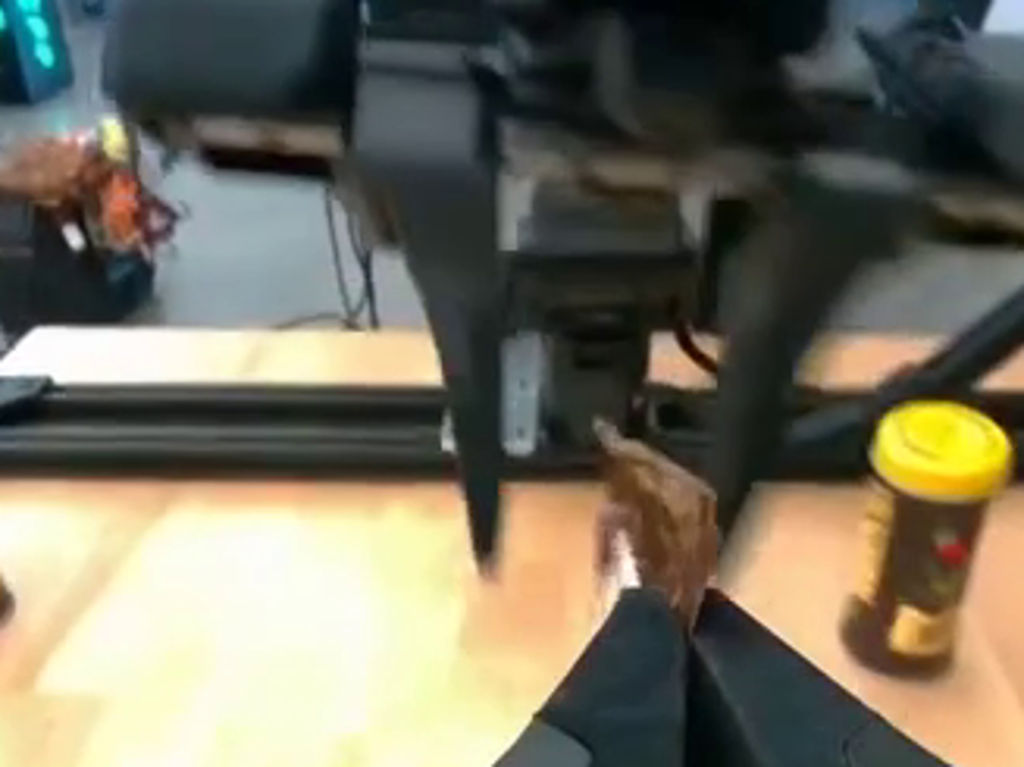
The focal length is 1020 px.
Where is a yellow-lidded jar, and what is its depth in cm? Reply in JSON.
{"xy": [937, 452], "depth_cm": 37.8}
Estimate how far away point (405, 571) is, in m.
0.485
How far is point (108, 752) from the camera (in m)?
0.391
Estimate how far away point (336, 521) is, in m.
0.515
